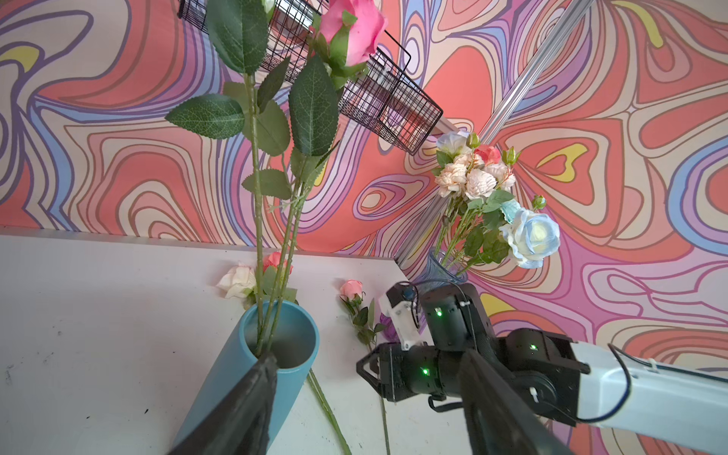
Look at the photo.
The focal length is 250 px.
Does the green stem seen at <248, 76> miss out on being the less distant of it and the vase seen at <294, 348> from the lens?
no
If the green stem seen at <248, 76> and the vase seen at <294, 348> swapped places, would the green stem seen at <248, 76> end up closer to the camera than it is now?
no
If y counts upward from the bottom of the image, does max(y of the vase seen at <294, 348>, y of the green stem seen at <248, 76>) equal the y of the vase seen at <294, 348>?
no
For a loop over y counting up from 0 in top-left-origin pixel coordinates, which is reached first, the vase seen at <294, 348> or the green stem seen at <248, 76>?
the green stem
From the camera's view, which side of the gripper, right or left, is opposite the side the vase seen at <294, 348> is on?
right
